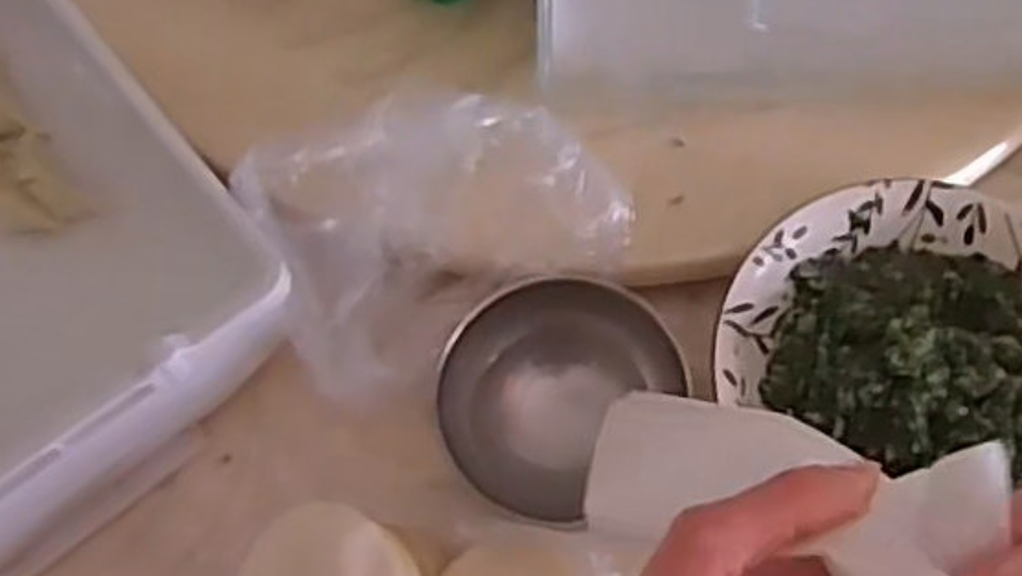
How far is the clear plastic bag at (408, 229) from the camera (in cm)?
59.2
